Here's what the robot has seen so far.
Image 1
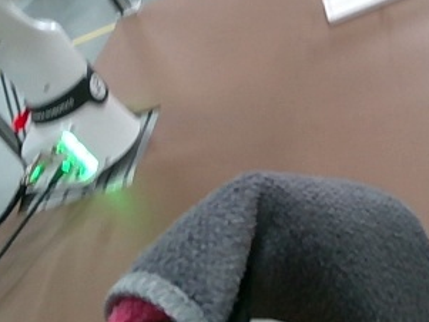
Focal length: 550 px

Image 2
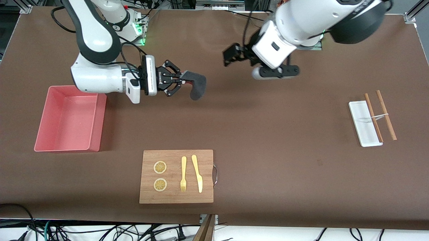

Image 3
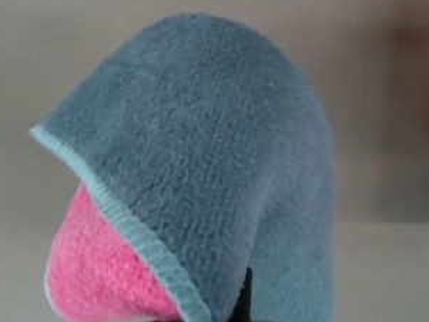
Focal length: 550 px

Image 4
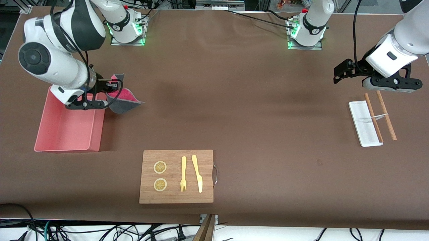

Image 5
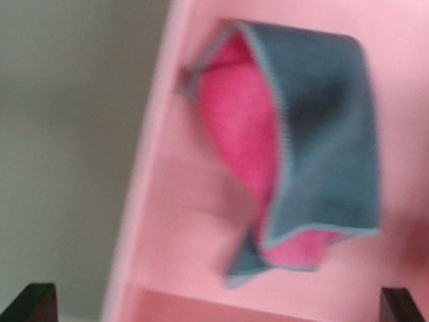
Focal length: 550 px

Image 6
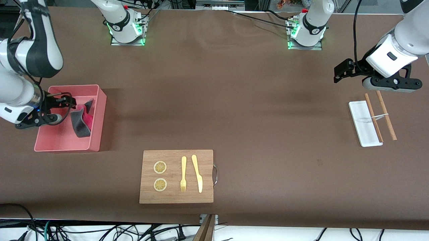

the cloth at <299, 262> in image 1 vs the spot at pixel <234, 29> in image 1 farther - the spot at pixel <234, 29> in image 1
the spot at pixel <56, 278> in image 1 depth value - 78 cm
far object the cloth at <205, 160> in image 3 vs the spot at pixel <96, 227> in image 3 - the spot at pixel <96, 227> in image 3
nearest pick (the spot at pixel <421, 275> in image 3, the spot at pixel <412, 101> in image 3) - the spot at pixel <412, 101> in image 3
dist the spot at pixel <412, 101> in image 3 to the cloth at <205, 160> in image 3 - 32 cm
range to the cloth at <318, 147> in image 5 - 36 cm
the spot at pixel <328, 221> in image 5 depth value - 38 cm
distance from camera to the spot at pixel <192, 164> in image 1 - 82 cm
